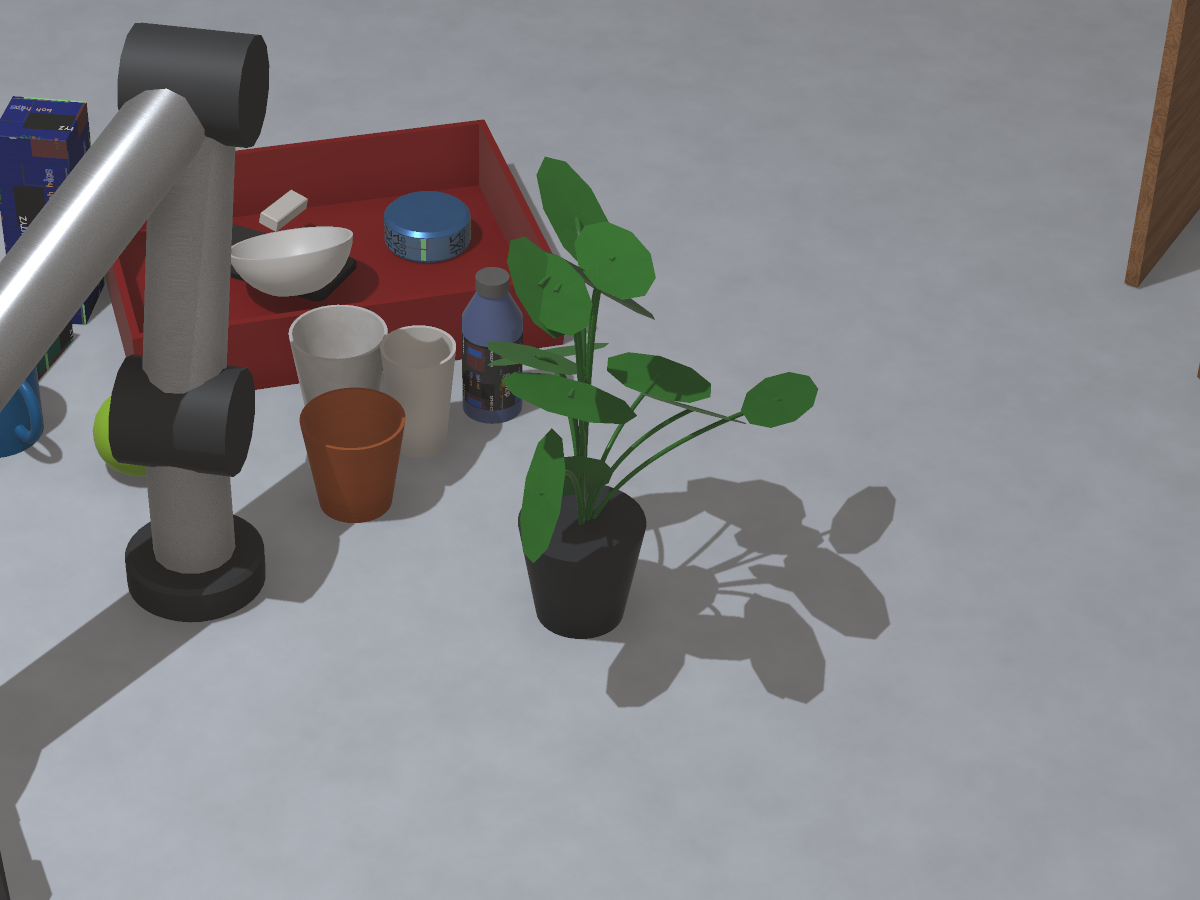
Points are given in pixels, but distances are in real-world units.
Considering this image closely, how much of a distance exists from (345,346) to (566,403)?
468mm

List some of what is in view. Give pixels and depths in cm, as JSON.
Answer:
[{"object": "cup", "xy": [337, 349], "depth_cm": 243.2}]

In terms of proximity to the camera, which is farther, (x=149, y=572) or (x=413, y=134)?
(x=413, y=134)

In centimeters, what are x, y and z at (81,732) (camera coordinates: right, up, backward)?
(-40.4, -22.0, -209.9)

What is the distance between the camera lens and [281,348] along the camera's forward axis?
2.45m

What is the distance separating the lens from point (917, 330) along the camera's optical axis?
257.0 cm

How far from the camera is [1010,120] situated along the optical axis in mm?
2894

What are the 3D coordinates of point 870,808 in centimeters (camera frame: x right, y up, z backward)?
(20.6, -27.3, -205.3)

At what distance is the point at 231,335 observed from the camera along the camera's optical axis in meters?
2.42

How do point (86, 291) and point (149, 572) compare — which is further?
point (149, 572)

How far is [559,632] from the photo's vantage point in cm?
220.1

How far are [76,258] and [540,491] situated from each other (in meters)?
0.39

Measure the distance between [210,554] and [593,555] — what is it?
12.50 inches

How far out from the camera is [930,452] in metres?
2.42

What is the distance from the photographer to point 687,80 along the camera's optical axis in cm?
294.7

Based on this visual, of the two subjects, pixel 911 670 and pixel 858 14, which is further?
pixel 858 14

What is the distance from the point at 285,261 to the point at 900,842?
0.84 meters

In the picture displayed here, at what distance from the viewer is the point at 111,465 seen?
2334mm
